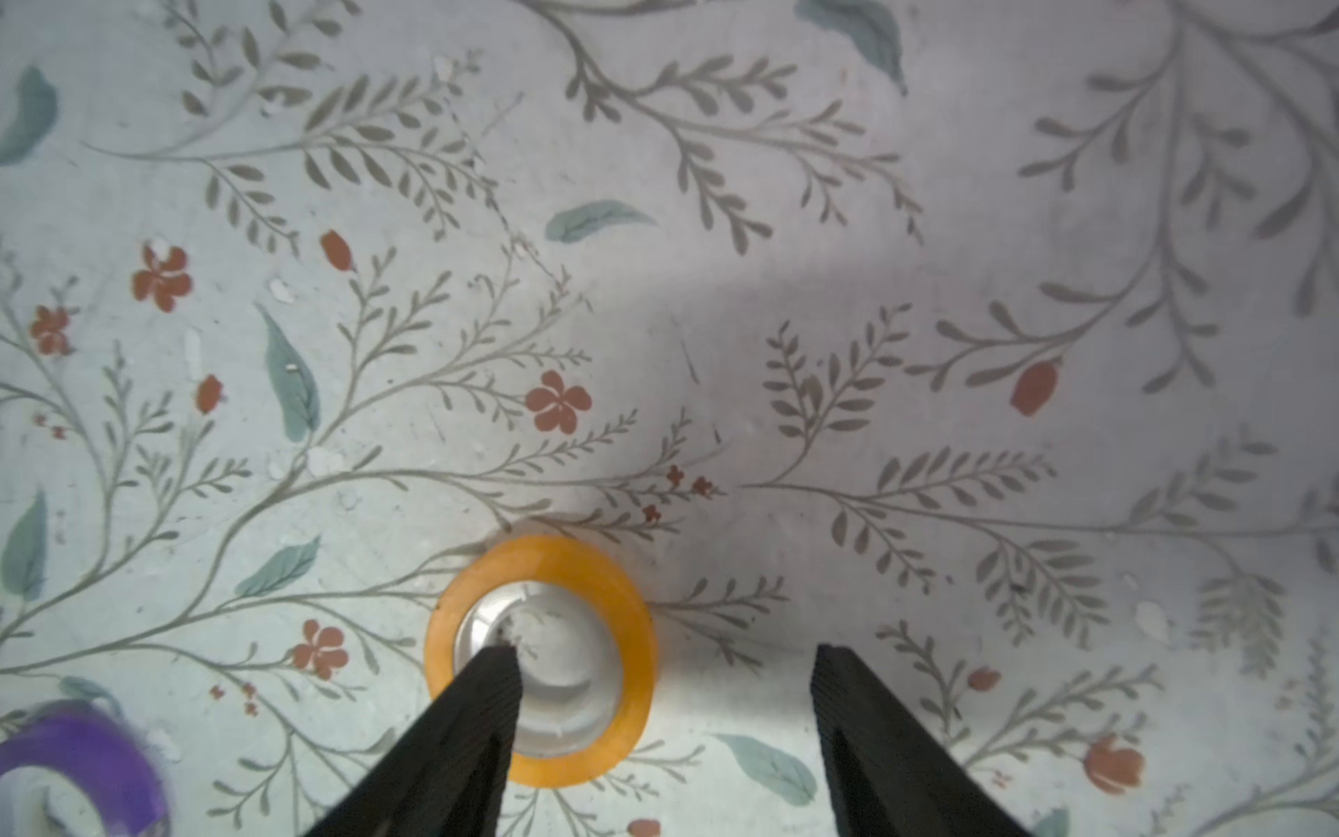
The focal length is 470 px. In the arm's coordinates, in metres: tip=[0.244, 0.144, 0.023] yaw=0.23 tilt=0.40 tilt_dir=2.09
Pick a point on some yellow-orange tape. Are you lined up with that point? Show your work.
Yellow-orange tape: at (546, 559)
Where the gripper would land: (675, 631)
Offset right in the picture ~ -0.029 m
Offset up in the picture ~ 0.017 m
Picture right, in the arm's axes = (cos(yaw), sin(yaw)) = (cos(0.23), sin(0.23)) = (0.974, 0.228)
Picture up, in the arm's axes = (-sin(yaw), cos(yaw)) = (-0.228, 0.974)
Move = offset right * picture right + offset up * picture up = -0.029 * (0.974, 0.228) + 0.017 * (-0.228, 0.974) = (-0.032, 0.010) m
Target = tip + move = (0.244, 0.144) + (-0.032, 0.010) = (0.212, 0.154) m
Distance to move = sqrt((-0.032)**2 + 0.010**2) = 0.034 m
Lined up (within 0.02 m)? 0.034 >= 0.02, so no
